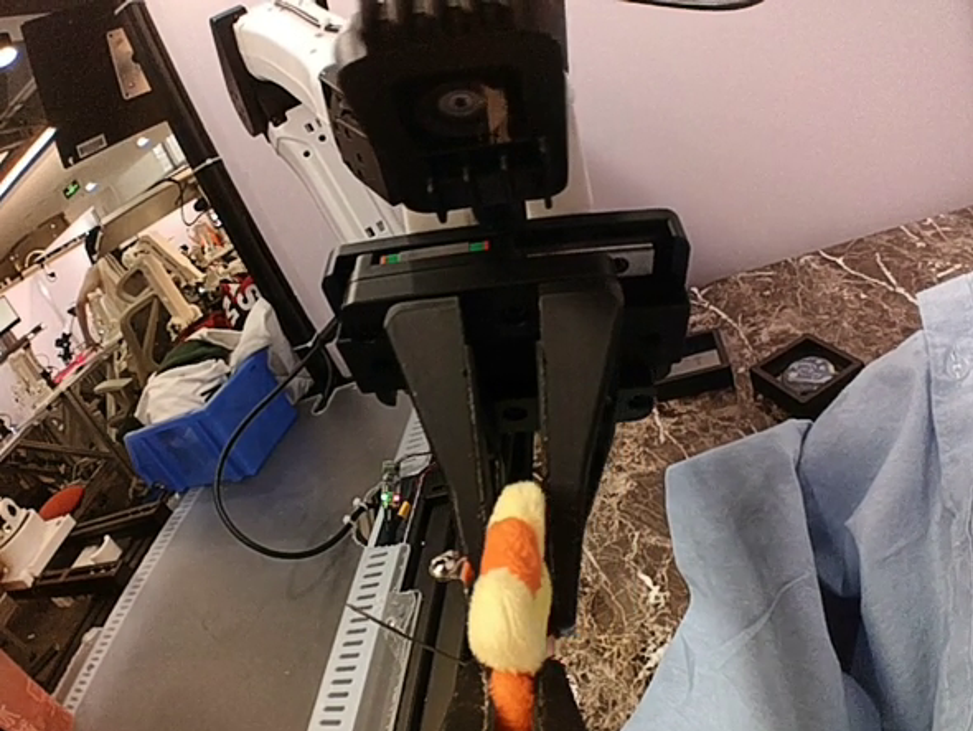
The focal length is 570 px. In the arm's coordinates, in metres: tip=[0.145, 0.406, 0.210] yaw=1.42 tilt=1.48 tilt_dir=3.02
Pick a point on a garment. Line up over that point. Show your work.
Garment: at (911, 499)
Spot straight below the gripper: (515, 683)
Offset right in the image ≈ 0.145 m
Offset up in the image ≈ 0.094 m
Image right, in the arm's axes = (cos(yaw), sin(yaw)) = (cos(1.42), sin(1.42)) = (0.150, 0.989)
Image up, in the arm's axes = (-sin(yaw), cos(yaw)) = (-0.989, 0.150)
Move = offset right · image right + offset up · image up = 0.145 · (0.150, 0.989) + 0.094 · (-0.989, 0.150) = (-0.071, 0.158) m
Target = tip + move = (0.145, 0.406) + (-0.071, 0.158) = (0.074, 0.564) m
Length of the move = √((-0.071)² + 0.158²) = 0.173 m
Already lined up (within 0.02 m)? 0.173 ≥ 0.02, so no
